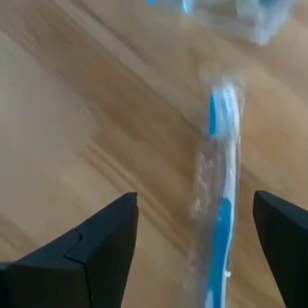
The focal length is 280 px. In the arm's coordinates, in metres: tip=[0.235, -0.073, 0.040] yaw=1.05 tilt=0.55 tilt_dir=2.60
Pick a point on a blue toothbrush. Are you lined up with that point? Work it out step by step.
Blue toothbrush: at (220, 223)
Going straight down, the gripper lands at: (191, 203)
Offset right in the picture ≈ 0.016 m
Offset up in the picture ≈ -0.013 m
Picture right, in the arm's axes = (cos(yaw), sin(yaw)) = (cos(1.05), sin(1.05)) = (0.498, 0.867)
Picture up, in the arm's axes = (-sin(yaw), cos(yaw)) = (-0.867, 0.498)
Move = offset right · picture right + offset up · picture up = 0.016 · (0.498, 0.867) + (-0.013) · (-0.867, 0.498) = (0.019, 0.007) m
Target = tip + move = (0.235, -0.073) + (0.019, 0.007) = (0.254, -0.066) m
Length of the move = √(0.019² + 0.007²) = 0.02025 m
Lined up (within 0.02 m)? 0.02025 ≥ 0.02, so no
